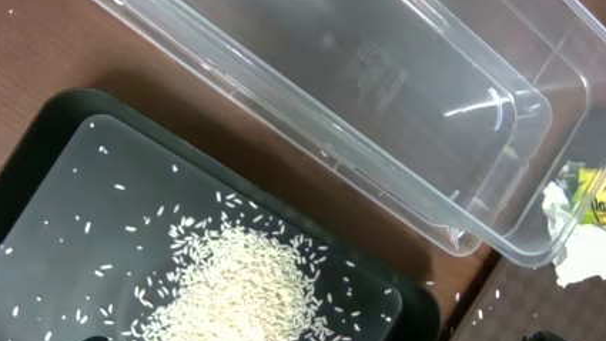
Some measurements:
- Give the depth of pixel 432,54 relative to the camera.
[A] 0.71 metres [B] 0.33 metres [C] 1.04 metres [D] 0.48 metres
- [B] 0.33 metres
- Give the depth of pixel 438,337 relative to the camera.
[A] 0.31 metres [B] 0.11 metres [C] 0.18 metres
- [A] 0.31 metres
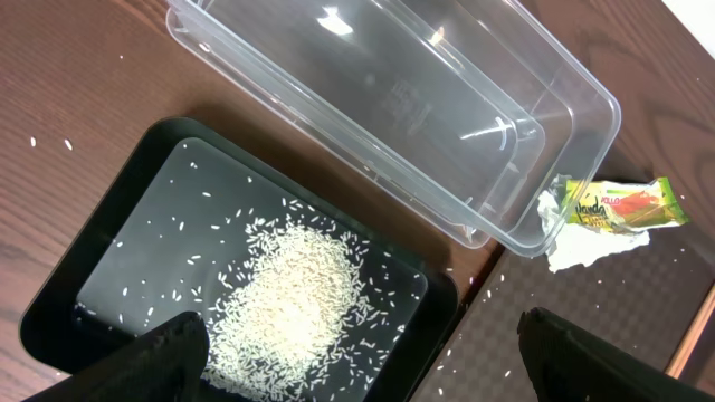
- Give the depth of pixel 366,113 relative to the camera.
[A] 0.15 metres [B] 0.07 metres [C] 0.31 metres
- [C] 0.31 metres
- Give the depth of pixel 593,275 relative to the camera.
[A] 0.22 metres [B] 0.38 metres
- [B] 0.38 metres
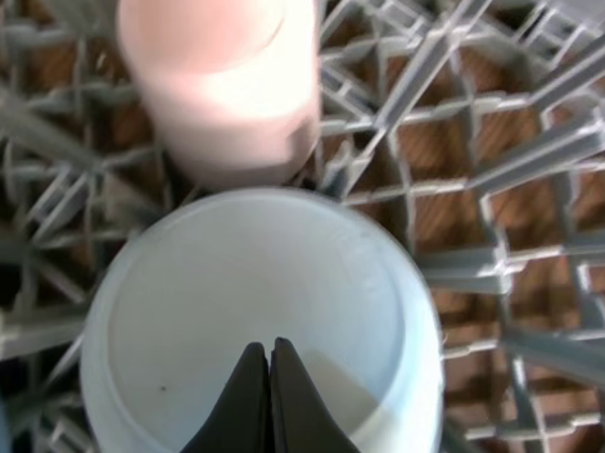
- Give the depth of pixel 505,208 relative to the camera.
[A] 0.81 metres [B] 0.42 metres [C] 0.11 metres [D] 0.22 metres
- [D] 0.22 metres
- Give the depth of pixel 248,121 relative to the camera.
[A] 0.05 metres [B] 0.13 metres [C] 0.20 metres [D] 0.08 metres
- [B] 0.13 metres
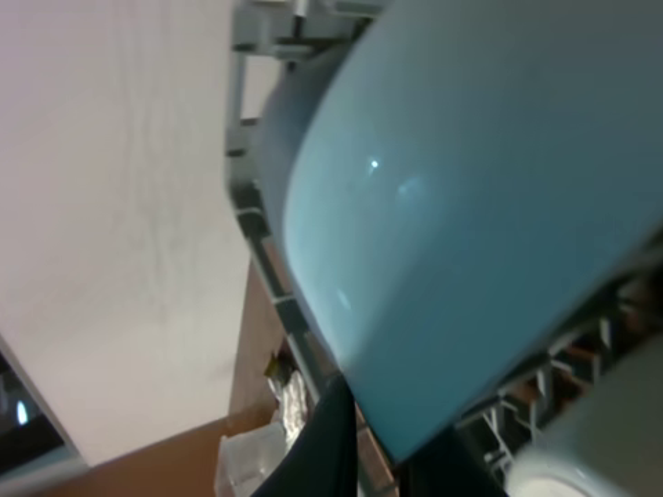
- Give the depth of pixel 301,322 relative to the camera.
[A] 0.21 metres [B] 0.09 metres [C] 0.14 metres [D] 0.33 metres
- [D] 0.33 metres
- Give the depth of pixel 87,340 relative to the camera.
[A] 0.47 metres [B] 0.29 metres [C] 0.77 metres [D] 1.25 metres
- [C] 0.77 metres
